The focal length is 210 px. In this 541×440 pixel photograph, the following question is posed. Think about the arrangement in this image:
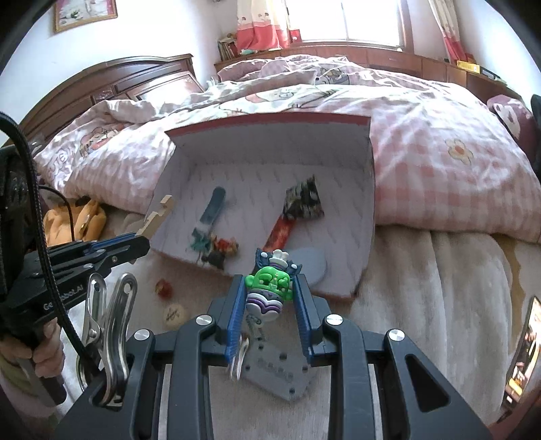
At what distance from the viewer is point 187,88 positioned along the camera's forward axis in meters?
1.384

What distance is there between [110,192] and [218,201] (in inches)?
12.66

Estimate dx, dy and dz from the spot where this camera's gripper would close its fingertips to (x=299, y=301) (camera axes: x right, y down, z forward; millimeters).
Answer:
(13, -1, -34)

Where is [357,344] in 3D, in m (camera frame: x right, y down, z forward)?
(0.032, 0.043, 0.063)

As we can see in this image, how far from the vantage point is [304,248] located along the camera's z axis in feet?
0.728

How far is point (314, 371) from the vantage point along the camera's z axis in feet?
0.479

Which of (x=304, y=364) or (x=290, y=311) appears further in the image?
(x=290, y=311)

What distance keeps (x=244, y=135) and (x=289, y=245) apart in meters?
0.147

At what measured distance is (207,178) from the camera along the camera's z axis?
314 millimetres

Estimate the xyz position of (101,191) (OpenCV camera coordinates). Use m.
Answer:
(-0.425, -0.091, 0.388)

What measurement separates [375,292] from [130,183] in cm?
46.1

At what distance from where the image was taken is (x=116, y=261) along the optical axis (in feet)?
0.431

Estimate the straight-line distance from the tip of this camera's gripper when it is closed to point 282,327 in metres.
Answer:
0.085

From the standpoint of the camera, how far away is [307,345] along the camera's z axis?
7.2 centimetres

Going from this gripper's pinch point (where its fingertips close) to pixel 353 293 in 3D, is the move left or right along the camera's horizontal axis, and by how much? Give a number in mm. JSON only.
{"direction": "right", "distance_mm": 65}

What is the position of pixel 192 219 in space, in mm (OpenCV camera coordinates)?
(-114, -12, 291)

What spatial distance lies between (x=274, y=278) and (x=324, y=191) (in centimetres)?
16.3

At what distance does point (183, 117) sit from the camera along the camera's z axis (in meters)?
0.481

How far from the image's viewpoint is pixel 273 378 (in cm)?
14.6

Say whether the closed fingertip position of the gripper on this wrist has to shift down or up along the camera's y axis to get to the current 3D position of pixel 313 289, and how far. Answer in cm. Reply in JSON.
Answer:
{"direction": "down", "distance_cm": 2.6}

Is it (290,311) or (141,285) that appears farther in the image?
(141,285)

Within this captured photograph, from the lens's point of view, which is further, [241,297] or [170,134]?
[170,134]

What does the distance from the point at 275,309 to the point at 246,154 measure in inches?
9.13

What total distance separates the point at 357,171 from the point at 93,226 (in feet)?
1.776

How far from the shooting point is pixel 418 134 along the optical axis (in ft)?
0.720

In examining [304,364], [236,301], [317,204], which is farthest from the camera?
[317,204]

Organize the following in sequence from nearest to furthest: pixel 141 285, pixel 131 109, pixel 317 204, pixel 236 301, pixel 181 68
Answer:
1. pixel 236 301
2. pixel 317 204
3. pixel 141 285
4. pixel 131 109
5. pixel 181 68
